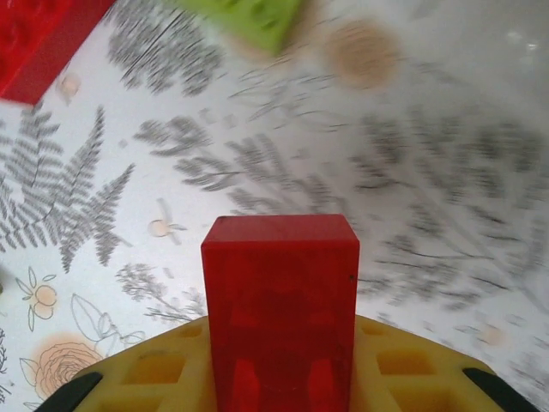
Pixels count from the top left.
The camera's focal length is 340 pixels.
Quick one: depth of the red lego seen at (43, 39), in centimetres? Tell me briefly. I'd estimate 12.5cm.
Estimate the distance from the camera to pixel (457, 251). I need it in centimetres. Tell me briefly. I'd estimate 14.9cm.
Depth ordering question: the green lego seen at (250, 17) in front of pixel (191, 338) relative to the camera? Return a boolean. False
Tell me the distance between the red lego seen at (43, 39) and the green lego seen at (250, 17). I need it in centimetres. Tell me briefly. Somewhere around 7.9cm.
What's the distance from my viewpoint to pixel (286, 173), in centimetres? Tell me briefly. Depth: 14.7cm.
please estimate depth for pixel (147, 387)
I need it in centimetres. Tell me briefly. 5.8cm, roughly.
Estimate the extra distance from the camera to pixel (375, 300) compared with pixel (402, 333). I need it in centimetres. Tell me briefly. 7.7cm.
